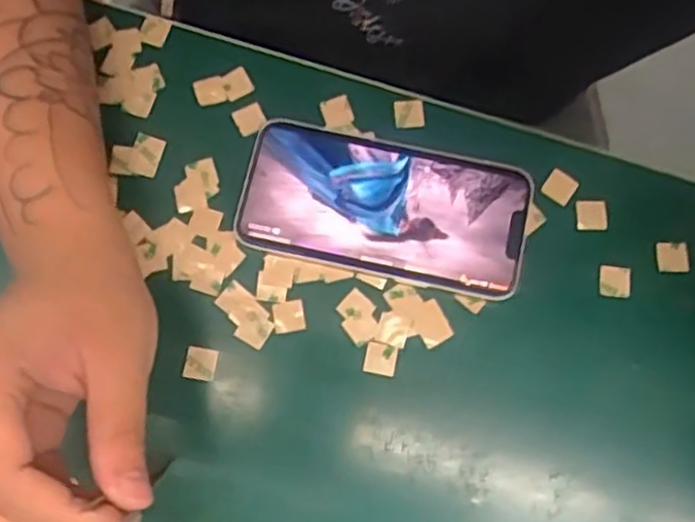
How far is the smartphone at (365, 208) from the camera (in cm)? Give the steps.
Opposite edges: (245, 179), (524, 239)
Actual size across the line of sight ~ 14.8 cm
Size in the image = sqrt((524 - 245)**2 + (239 - 179)**2) = 285 px
Focal length ~ 720 px
Depth = focal length * actual size / size in the image = 720 * 14.8 / 285 = 37.4 cm
